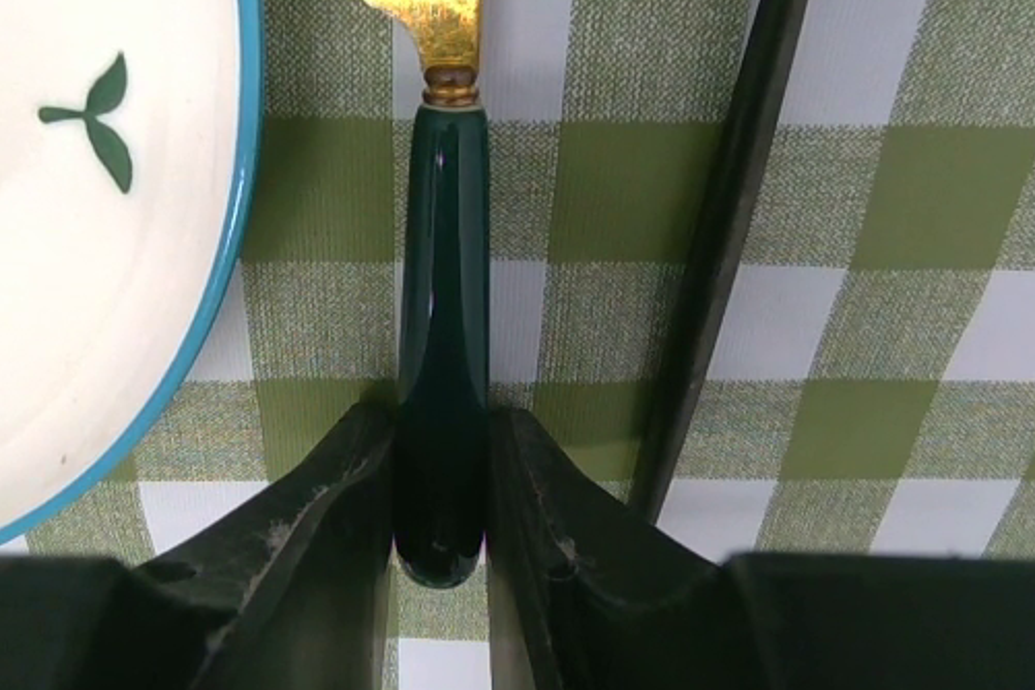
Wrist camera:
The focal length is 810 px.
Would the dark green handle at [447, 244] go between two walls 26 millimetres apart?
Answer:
Yes.
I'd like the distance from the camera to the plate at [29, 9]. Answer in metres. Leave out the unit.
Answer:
0.103
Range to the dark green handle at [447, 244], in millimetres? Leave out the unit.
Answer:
114
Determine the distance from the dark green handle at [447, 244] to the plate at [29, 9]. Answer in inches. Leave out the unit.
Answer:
2.4
